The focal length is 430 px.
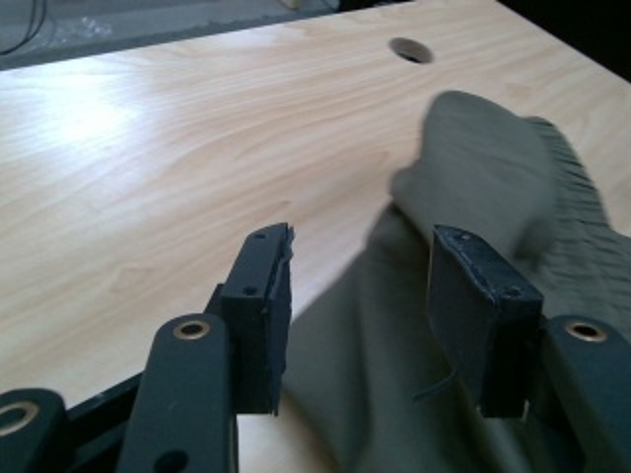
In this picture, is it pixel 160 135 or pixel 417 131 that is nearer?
pixel 160 135

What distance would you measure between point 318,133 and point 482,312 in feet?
0.862

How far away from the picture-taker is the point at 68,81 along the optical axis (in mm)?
293

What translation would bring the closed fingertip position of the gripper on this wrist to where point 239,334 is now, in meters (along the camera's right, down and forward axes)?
(-0.026, 0.011, -0.036)

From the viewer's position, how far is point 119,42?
1.397 m

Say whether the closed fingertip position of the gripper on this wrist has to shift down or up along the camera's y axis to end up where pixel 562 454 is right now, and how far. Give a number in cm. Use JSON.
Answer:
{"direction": "down", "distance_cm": 2.3}

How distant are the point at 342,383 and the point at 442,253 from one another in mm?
119

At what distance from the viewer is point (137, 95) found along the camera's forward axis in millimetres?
299

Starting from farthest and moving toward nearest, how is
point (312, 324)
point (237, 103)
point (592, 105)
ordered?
point (592, 105), point (237, 103), point (312, 324)

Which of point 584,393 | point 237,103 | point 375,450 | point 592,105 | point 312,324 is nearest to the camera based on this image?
point 584,393

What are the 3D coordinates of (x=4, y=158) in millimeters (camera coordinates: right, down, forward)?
(-175, -44, 241)

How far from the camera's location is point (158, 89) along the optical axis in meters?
0.309

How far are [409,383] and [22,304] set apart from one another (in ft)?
0.582

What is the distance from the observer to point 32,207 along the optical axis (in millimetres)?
225

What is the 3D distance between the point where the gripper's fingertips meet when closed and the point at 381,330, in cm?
9.9

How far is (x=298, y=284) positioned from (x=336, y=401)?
0.220ft

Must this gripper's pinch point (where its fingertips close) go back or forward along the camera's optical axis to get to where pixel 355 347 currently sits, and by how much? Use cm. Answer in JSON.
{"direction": "forward", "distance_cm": 9.2}

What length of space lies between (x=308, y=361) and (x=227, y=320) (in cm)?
13.1

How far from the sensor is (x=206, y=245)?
236 millimetres

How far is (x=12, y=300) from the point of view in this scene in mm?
194

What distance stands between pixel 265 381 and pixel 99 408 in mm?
27

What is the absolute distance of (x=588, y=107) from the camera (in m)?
0.453

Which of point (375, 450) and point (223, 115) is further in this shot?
point (223, 115)

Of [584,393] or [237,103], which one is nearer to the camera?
[584,393]

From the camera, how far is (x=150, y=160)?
0.264 m

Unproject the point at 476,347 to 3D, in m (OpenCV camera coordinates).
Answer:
(0.029, 0.020, 0.077)

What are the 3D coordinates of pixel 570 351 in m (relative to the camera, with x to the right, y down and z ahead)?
(0.037, 0.017, 0.060)
